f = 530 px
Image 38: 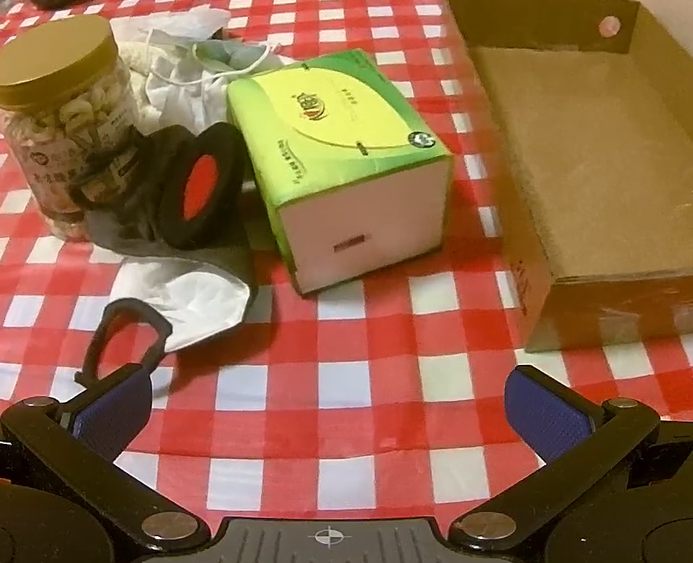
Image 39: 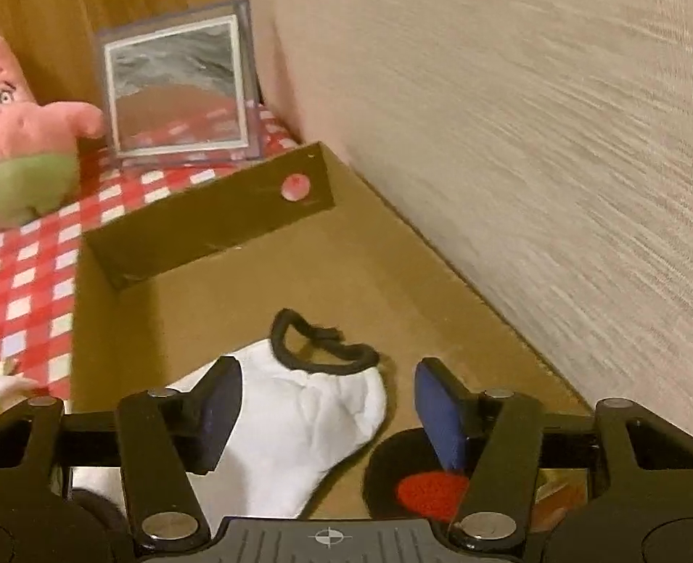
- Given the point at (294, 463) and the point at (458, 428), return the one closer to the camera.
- the point at (458, 428)
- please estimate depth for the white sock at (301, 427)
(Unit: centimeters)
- 27.6 cm
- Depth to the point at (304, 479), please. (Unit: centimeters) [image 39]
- 25.8 cm
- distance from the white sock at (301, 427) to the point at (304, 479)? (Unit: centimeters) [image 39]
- 2.9 cm
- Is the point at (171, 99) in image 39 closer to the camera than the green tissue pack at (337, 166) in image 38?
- no
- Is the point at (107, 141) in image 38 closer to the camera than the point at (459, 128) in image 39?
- no
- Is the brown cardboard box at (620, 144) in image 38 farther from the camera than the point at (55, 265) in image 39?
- no
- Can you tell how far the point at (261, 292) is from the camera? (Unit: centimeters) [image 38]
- 32.2 cm
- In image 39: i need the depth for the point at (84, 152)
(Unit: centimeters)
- 69.0 cm
